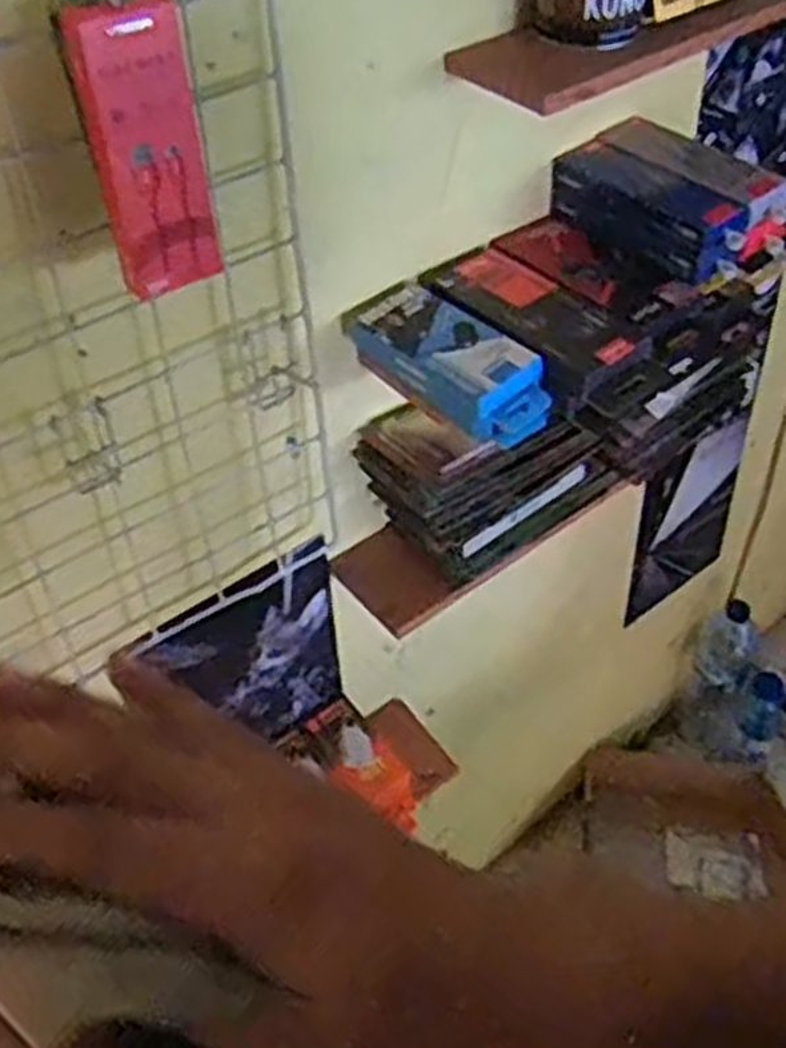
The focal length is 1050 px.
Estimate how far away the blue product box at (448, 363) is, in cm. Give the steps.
Edge pixels: (359, 307), (549, 424)
Real size: about 16.4 cm
Apparent size = sqrt((549 - 359)^2 + (424 - 307)^2) = 223 px
Distance = focal length * real size / apparent size = 1050 * 16.4 / 223 = 77.2 cm
